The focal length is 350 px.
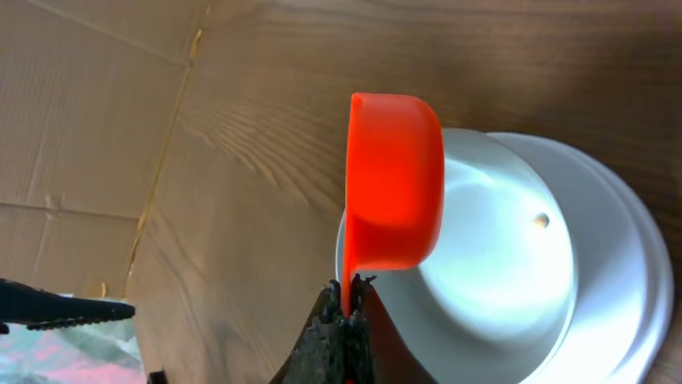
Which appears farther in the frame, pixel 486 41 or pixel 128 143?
pixel 128 143

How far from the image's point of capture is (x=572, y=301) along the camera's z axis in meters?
0.11

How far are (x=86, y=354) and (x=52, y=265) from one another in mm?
274

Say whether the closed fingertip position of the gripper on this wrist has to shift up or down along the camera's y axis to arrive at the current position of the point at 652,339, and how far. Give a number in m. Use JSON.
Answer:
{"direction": "down", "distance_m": 0.027}

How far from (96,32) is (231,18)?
0.28 metres

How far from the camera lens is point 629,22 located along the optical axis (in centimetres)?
18.8

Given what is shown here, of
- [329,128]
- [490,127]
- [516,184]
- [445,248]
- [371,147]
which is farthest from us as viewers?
[329,128]

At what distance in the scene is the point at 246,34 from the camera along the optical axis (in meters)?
0.58

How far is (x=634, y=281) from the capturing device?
13.9 cm

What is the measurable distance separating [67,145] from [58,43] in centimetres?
19.4

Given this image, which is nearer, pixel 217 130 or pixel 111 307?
pixel 111 307

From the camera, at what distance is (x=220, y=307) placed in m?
0.47

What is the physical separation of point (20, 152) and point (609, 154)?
895 mm

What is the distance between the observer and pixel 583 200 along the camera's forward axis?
155mm

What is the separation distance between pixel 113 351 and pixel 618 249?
110.5 cm

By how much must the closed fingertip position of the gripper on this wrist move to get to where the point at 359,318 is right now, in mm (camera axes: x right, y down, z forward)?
(5, -6, -18)

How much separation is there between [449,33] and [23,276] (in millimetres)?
923

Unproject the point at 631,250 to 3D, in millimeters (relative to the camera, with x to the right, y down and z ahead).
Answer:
(121, 25, 141)

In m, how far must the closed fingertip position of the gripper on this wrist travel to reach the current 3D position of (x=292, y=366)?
0.03

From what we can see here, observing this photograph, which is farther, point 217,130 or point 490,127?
point 217,130

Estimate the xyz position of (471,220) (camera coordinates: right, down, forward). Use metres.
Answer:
(0.073, 0.017, 0.189)

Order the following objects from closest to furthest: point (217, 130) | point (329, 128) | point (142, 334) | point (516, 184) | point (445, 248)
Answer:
point (516, 184)
point (445, 248)
point (329, 128)
point (217, 130)
point (142, 334)

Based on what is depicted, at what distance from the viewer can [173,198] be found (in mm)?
700

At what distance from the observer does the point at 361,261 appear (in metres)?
0.10

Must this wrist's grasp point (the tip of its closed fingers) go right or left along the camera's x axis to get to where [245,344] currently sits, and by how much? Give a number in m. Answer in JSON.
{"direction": "left", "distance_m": 0.109}

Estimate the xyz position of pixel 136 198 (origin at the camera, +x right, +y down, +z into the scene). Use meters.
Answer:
(-0.468, 0.021, 0.803)

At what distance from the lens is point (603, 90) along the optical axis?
7.48 inches
